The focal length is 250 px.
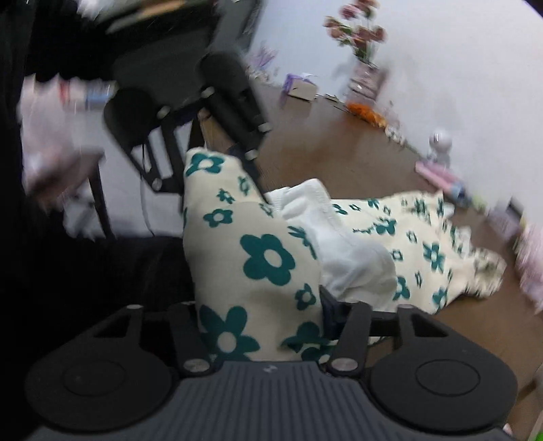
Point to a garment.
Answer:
(424, 244)

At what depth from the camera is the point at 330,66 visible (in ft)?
4.391

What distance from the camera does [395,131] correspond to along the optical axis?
822 mm

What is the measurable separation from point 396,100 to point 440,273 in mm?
993

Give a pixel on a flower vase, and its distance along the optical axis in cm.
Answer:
(367, 71), 92.8 cm

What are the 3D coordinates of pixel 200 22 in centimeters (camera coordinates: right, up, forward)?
(-5.8, 16.7, 14.4)

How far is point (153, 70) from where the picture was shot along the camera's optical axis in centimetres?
16.1

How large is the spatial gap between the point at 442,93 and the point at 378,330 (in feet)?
3.422

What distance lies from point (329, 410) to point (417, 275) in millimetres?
234

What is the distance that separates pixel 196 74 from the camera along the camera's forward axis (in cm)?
18.0

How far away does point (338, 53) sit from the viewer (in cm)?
125.0

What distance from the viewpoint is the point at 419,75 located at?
0.779 m

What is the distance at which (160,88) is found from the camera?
17.1cm

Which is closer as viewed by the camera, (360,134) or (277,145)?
(277,145)

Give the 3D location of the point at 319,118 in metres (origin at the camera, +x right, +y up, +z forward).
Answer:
(0.134, 0.324, 0.664)

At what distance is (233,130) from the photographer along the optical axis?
0.692 ft

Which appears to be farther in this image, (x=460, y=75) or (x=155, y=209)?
(x=155, y=209)

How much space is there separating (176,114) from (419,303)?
0.282m
